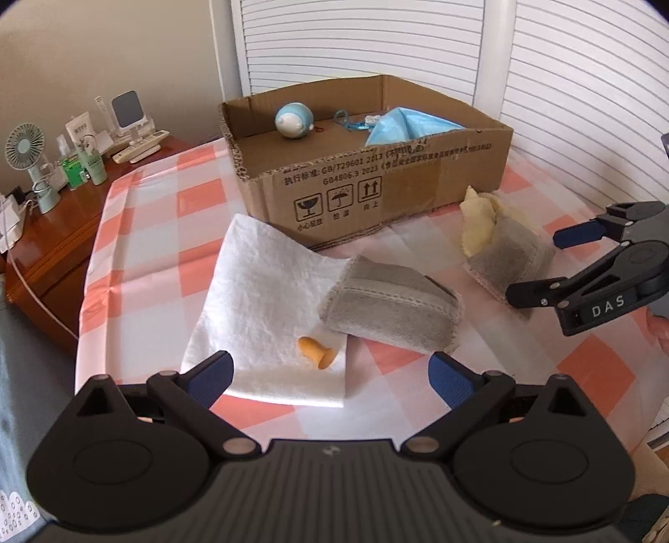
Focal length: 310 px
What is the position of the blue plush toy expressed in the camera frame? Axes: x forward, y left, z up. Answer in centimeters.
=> [33.0, 4.5, 18.6]
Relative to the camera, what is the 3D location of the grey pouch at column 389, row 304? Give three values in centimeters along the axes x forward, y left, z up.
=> [18.2, -3.3, -1.5]
